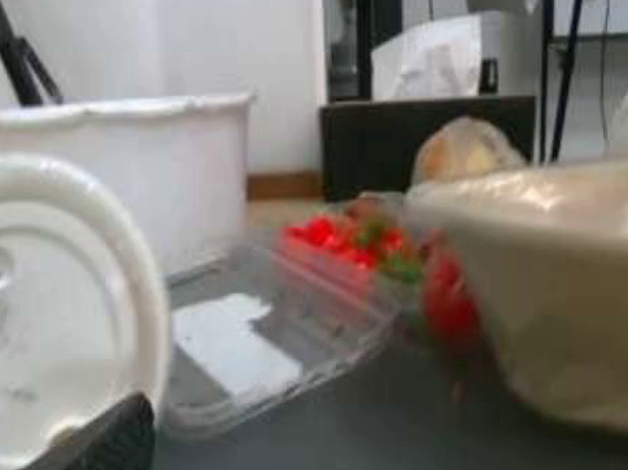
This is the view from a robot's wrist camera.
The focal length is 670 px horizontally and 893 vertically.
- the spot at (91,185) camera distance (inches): 8.6
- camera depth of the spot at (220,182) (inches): 18.1
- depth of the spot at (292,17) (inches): 29.3
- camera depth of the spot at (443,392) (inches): 10.8
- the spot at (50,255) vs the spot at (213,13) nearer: spot at (50,255)
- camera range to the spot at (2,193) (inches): 8.2
